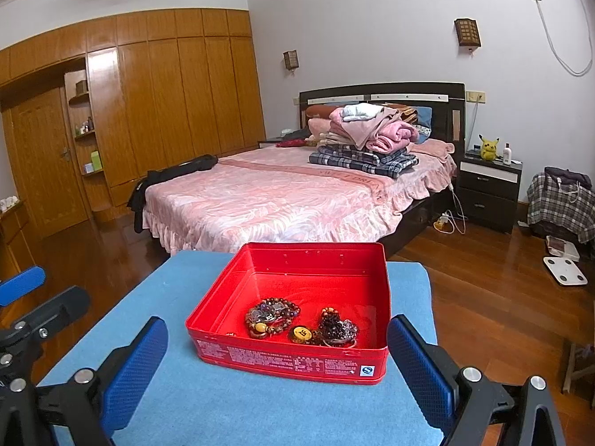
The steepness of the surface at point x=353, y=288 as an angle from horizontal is 4 degrees.
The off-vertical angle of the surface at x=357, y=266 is 1 degree.
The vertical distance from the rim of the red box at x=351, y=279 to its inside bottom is 6 cm.
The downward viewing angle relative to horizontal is 23 degrees.
